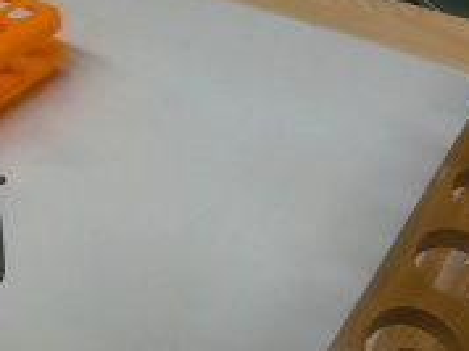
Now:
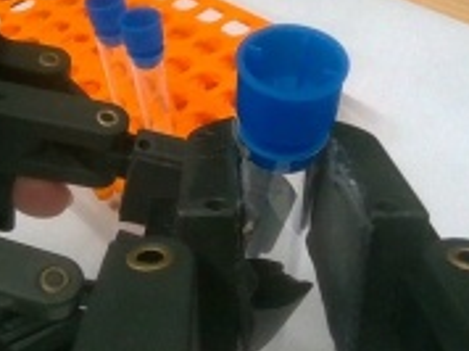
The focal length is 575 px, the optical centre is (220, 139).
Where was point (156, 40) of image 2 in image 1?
out of view
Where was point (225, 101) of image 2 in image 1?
out of view
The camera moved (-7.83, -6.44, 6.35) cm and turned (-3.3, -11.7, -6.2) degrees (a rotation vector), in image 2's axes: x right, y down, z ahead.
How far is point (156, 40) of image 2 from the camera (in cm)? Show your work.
In image 1: out of view, so can't triangulate
Estimated depth ≈ 21.4 cm
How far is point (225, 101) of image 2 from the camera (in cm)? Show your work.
In image 1: out of view, so can't triangulate
Estimated depth ≈ 28.3 cm
